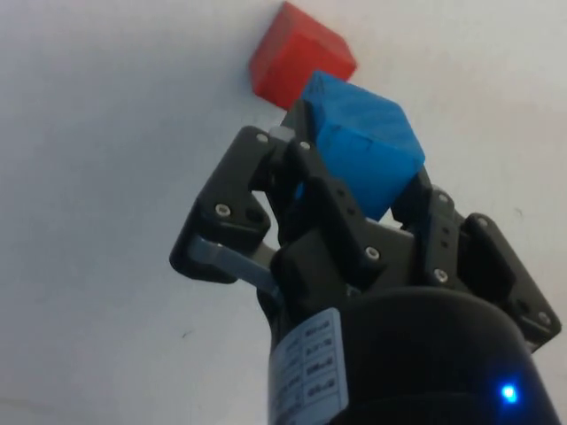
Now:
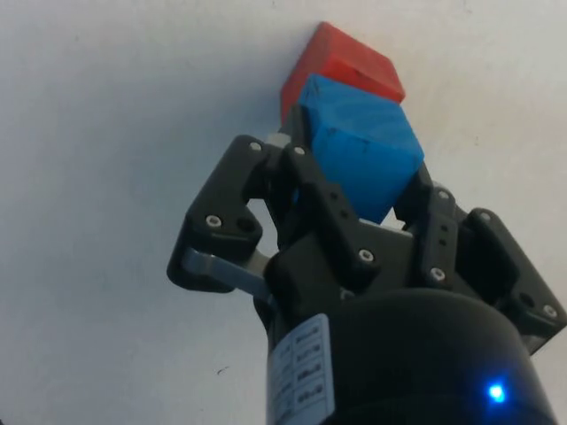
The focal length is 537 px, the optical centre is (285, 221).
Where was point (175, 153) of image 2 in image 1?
[151, 121]
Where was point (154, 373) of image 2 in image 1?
[124, 339]
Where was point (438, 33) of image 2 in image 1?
[383, 16]
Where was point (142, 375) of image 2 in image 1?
[112, 342]
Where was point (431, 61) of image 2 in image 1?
[378, 41]
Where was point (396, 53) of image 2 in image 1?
[348, 33]
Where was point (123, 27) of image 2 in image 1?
[108, 2]
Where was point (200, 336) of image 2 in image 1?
[169, 301]
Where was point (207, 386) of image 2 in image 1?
[175, 352]
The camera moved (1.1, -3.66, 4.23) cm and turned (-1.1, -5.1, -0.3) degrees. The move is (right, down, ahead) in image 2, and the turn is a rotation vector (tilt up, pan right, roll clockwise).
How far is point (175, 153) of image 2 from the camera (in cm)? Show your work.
In image 1: (151, 121)
Lens distortion: small
Corrected for the turn = (151, 121) rotated by (1.1, 5.1, 0.3) degrees = (201, 112)
Parallax in y = 112 − 153 = -41 px
Pixels from centre = 112 − 221 = -109 px
Depth = (focal length × move down − pixels from centre × move ahead) ÷ parallax = (537 × (-3.66) − (-109) × 4.23) ÷ (-41) = (-1965.42 − (-461.07)) ÷ (-41) = -1504.35 ÷ (-41) = 36.7 cm
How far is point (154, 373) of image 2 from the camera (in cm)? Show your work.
In image 1: (124, 339)
Lens distortion: small
Corrected for the turn = (124, 339) rotated by (1.1, 5.1, 0.3) degrees = (175, 325)
Parallax in y = 325 − 373 = -48 px
Pixels from centre = 325 − 221 = 104 px
Depth = (focal length × move down − pixels from centre × move ahead) ÷ parallax = (537 × (-3.66) − 104 × 4.23) ÷ (-48) = (-1965.42 − 439.92) ÷ (-48) = -2405.34 ÷ (-48) = 50.1 cm
